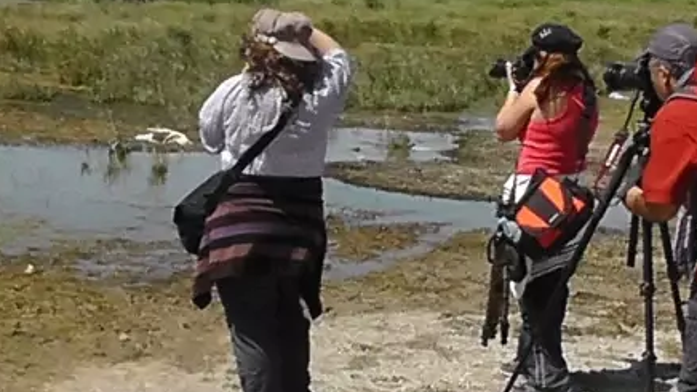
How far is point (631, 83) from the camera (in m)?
5.926
